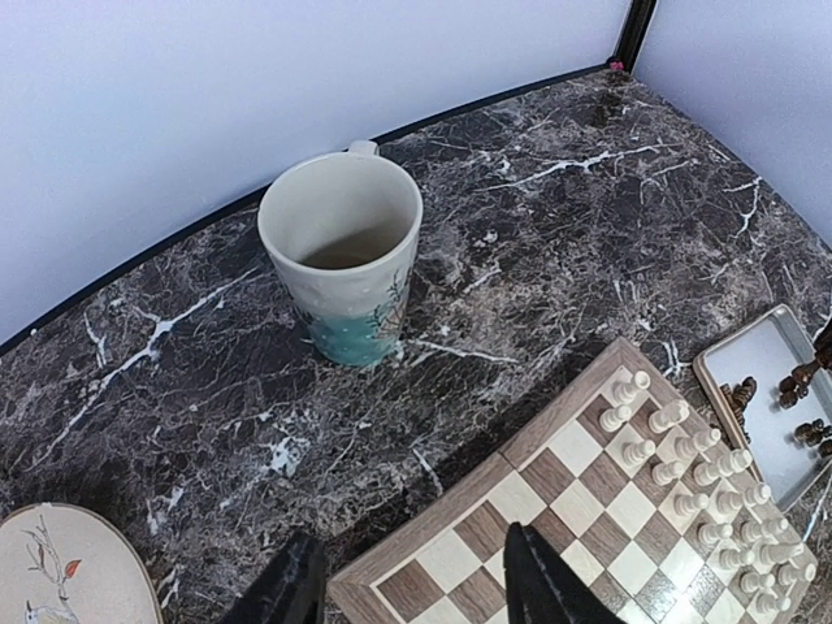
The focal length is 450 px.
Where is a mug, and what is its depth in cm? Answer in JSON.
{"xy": [339, 220], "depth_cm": 29.6}
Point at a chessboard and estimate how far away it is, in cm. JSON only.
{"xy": [562, 477], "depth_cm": 27.3}
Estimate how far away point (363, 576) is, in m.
0.239
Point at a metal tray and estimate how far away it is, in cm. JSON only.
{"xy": [763, 351], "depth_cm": 34.8}
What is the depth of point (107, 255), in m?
0.391
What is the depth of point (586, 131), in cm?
50.2
